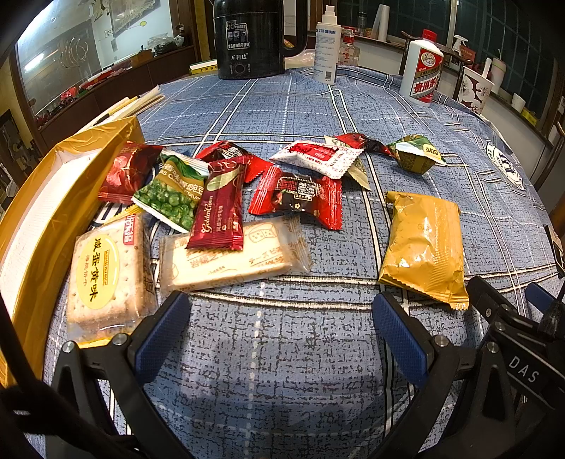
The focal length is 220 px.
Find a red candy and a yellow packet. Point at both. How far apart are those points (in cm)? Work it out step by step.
Red candy: pixel (279, 191), depth ≈ 13.8 cm
Yellow packet: pixel (422, 260), depth ≈ 10.4 cm
Difference across the image ≈ 9.2 cm
Depth difference = 13.8 − 10.4 = 3.4 cm
Total distance = √(difference across the image² + depth difference²) = √(9.2² + 3.4²) = 9.8 cm
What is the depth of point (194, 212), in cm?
13.6
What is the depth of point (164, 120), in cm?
26.1
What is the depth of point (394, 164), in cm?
18.9
